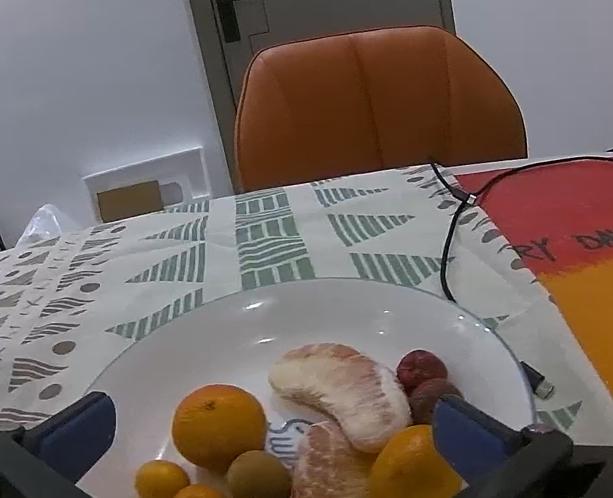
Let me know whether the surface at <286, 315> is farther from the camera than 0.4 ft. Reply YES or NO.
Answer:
YES
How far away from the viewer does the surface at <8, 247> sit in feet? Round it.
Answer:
6 ft
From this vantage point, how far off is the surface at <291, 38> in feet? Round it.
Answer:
5 ft
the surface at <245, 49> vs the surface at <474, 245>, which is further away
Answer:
the surface at <245, 49>
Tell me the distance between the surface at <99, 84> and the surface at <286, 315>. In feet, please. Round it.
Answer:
5 ft
